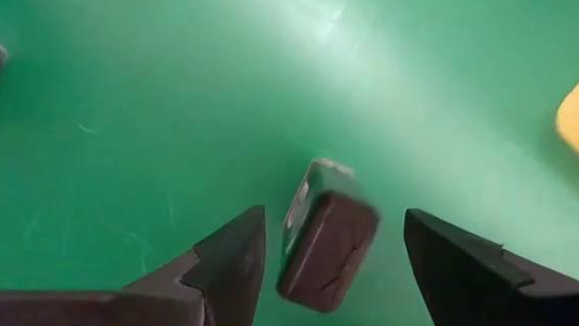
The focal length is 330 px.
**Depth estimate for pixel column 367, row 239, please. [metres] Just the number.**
0.145

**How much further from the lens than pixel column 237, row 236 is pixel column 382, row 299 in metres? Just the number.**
0.158

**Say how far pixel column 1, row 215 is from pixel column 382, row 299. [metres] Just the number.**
0.275

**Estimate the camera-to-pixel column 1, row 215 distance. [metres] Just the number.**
0.240

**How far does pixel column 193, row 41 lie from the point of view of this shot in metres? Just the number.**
0.212

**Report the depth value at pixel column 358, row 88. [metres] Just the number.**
0.212

